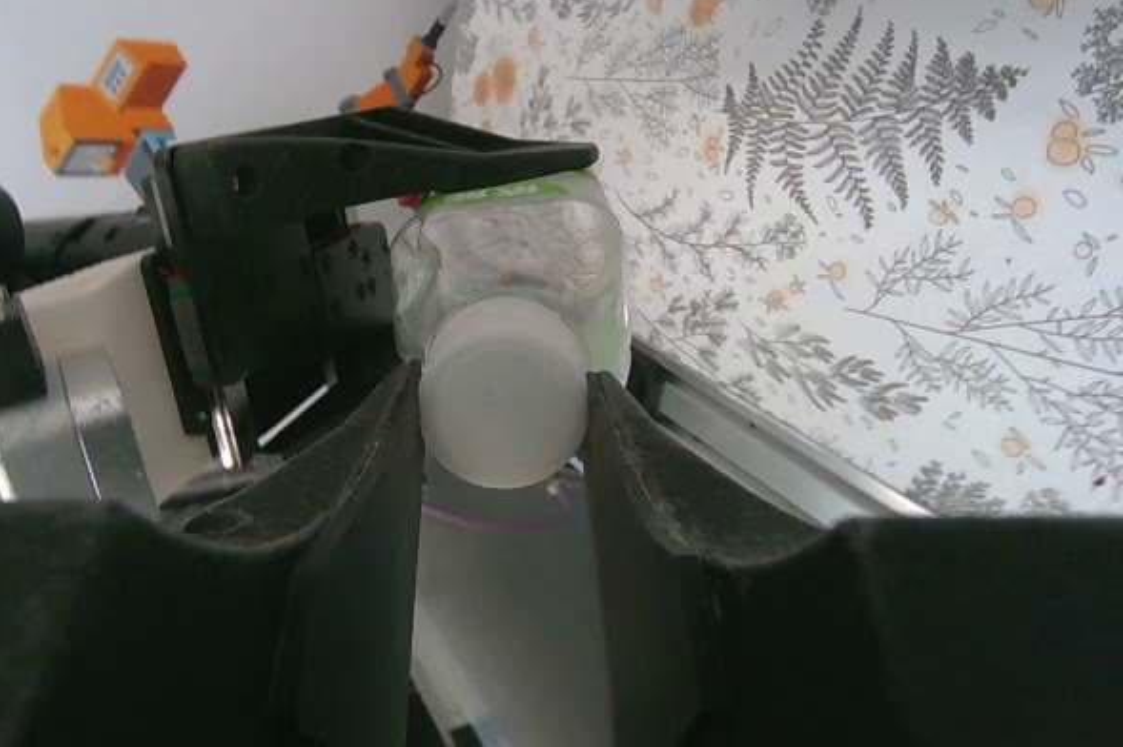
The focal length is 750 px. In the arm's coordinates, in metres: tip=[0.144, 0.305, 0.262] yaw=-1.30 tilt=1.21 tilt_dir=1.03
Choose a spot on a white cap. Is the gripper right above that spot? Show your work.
White cap: at (504, 414)
Going straight down, the gripper lands at: (1118, 302)
Offset right in the image ≈ 0.012 m (measured in the arm's xy plane; from this camera angle, the point appears left of the landing spot)
Offset up in the image ≈ -0.002 m
Image right, in the arm's axes = (cos(yaw), sin(yaw)) = (cos(-1.30), sin(-1.30)) = (0.267, -0.964)
Image up, in the arm's axes = (-sin(yaw), cos(yaw)) = (0.964, 0.267)
Move = offset right × image right + offset up × image up = 0.012 × (0.267, -0.964) + (-0.002) × (0.964, 0.267) = (0.001, -0.012) m
Target = tip + move = (0.144, 0.305) + (0.001, -0.012) = (0.145, 0.293) m
Length of the move = √(0.001² + (-0.012)²) = 0.012 m
Lined up (within 0.02 m)? 0.012 < 0.02, so yes
